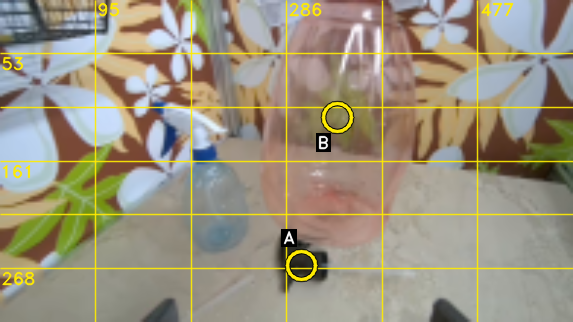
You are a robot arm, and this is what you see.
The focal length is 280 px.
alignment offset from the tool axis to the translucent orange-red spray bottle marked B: Right by 0.6 inches / up by 1.7 inches
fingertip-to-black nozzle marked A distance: 10.3 inches
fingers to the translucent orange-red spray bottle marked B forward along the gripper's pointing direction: 2.5 inches
